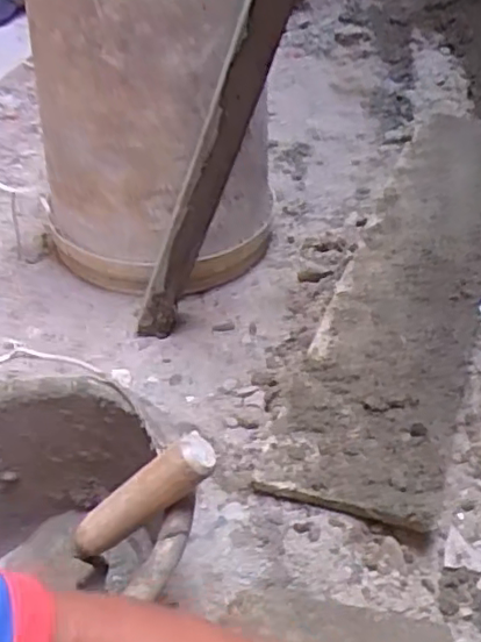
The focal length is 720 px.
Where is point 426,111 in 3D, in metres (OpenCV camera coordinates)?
(0.343, -0.385, 1.325)

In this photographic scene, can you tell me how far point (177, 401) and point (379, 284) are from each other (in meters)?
0.30

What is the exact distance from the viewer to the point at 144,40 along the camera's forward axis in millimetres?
734

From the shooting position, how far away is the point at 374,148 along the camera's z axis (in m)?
1.22

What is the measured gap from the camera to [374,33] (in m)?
1.53

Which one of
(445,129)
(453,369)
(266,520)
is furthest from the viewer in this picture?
(445,129)

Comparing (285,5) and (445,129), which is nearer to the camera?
(285,5)

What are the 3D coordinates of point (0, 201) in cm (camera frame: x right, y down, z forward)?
(-34.7, -17.2, 106.9)

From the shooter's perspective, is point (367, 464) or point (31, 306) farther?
point (31, 306)

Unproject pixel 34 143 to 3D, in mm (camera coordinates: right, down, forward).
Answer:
(-357, -306, 1282)

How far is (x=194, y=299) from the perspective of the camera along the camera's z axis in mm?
914

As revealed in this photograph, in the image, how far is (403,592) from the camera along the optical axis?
622mm

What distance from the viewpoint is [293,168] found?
117.4cm

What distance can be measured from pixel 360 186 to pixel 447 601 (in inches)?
26.84

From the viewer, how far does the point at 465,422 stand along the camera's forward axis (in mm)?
777

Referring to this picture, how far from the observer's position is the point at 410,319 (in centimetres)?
83.8

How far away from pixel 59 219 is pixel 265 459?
0.42m

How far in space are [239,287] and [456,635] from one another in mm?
511

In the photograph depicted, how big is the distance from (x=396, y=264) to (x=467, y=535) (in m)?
0.38

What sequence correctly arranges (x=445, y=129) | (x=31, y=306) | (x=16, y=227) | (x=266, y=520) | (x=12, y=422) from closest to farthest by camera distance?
(x=12, y=422), (x=266, y=520), (x=31, y=306), (x=16, y=227), (x=445, y=129)

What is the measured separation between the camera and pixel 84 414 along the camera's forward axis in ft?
1.94

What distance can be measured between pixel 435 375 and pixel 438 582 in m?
0.22

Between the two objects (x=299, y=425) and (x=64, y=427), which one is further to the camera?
(x=299, y=425)
